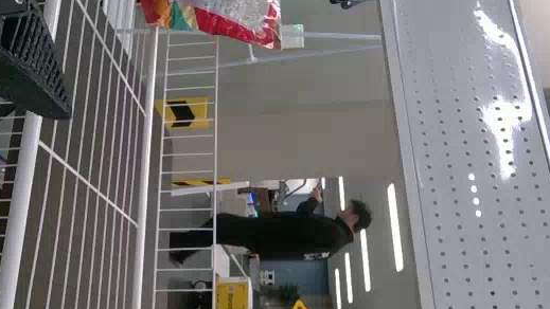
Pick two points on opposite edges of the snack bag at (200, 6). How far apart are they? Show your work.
True size ≈ 20.3 cm
Edges: (142, 6), (279, 6)
Size in the image = 279 - 142 = 137 px
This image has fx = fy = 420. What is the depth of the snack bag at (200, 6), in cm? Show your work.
Depth = focal length · true size / size in the image = 420 · 20.3 / 137 = 62.2 cm
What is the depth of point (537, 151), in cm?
52.5
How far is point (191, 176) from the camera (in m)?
2.422
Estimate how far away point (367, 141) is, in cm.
200.6
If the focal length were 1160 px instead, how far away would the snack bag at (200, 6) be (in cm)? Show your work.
Depth = focal length · true size / size in the image = 1160 · 20.3 / 137 = 171.9 cm
